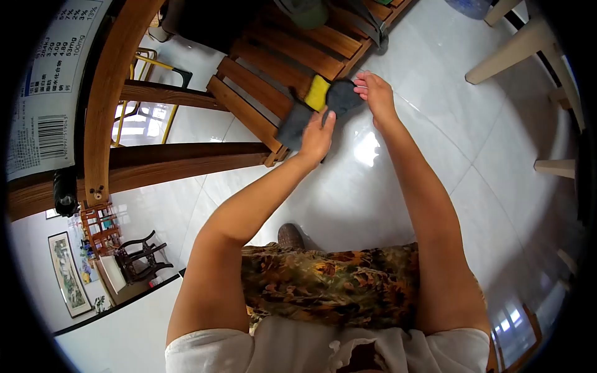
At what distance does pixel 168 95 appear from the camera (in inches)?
17.30

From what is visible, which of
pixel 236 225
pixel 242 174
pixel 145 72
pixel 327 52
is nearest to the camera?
pixel 236 225

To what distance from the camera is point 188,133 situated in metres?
0.858

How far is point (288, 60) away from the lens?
46.8 cm

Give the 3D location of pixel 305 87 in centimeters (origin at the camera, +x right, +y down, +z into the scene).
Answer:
(1.6, -22.9, 45.8)

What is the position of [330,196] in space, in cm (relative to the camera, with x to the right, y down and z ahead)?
(10.3, 6.5, 61.9)

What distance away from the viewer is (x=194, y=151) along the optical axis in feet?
2.674

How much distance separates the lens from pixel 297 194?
665mm

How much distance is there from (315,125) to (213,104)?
441 millimetres

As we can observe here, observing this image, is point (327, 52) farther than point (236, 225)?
Yes

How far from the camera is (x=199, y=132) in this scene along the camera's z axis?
0.820 meters

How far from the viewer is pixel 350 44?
397mm

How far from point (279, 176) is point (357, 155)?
12.12 inches

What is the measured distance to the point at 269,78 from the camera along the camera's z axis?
19.78 inches

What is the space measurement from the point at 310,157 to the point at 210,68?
826 millimetres

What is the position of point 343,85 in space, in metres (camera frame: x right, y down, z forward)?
(0.110, -0.225, 0.428)

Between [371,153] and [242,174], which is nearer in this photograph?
[371,153]

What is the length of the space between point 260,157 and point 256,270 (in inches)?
11.52

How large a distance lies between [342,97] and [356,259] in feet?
1.213

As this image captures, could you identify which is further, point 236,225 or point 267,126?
point 267,126

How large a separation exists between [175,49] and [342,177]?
53.31 inches

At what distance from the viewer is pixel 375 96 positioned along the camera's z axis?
1.025 ft

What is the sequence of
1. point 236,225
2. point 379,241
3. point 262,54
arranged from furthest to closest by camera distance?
point 379,241 > point 262,54 > point 236,225
